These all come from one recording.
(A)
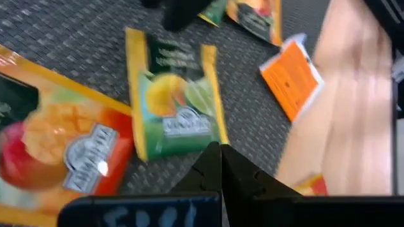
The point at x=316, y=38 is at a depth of 0.25 m.
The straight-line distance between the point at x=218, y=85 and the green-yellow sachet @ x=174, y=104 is 0.04 m.
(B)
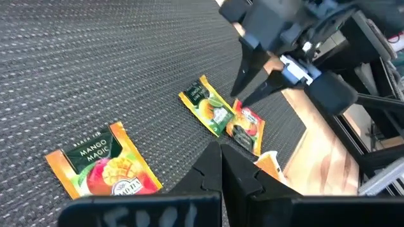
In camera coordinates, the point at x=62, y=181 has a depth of 0.16 m.
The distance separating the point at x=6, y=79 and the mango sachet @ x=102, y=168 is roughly 0.11 m.
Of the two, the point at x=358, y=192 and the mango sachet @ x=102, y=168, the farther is the point at x=358, y=192.
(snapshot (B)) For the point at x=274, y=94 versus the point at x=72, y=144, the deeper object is the point at x=274, y=94.
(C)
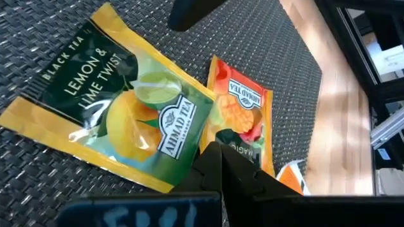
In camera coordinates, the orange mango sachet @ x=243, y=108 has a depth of 0.14 m.
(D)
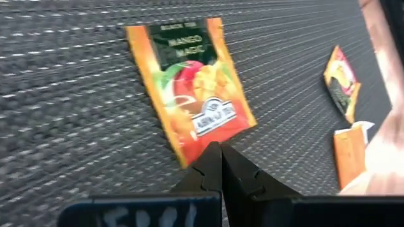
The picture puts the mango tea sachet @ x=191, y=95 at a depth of 0.12 m.
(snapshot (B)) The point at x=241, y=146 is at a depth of 0.29 m.
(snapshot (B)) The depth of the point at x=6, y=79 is 0.17 m.
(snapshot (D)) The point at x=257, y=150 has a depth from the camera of 0.15 m.
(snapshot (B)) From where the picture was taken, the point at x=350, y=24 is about 0.69 m away.
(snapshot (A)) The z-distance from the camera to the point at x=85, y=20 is 0.12 m.
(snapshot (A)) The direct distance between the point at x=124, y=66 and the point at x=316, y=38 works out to 0.24 m.
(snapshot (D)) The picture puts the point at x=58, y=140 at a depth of 0.08 m.
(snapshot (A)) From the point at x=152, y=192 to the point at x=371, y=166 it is 0.27 m.
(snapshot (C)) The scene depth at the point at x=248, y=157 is 0.13 m.
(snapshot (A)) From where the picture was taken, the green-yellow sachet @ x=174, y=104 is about 0.13 m away.
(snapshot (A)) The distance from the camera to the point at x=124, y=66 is 0.12 m.
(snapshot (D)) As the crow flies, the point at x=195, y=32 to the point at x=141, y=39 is 0.04 m.
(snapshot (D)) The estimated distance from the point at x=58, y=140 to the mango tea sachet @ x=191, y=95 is 0.07 m.
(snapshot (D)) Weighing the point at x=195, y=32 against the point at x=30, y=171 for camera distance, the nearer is the point at x=30, y=171.
